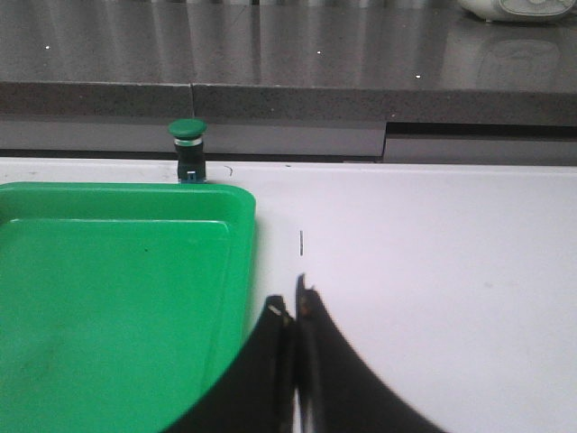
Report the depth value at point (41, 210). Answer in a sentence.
The camera is separated from point (41, 210) by 0.423 m.
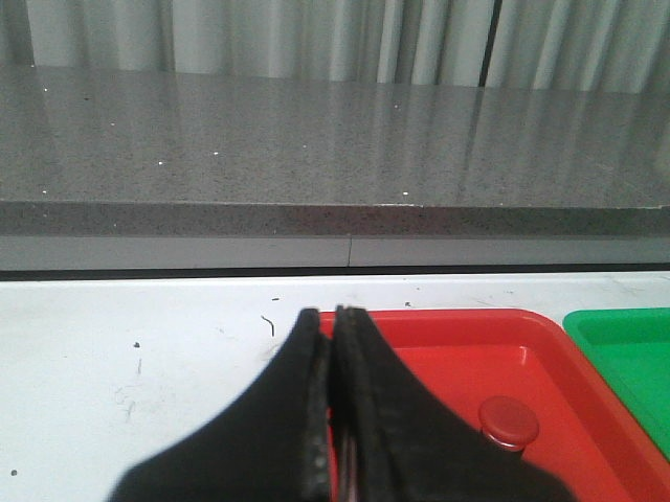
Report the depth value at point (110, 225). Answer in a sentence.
The camera is separated from point (110, 225) by 0.559 m.
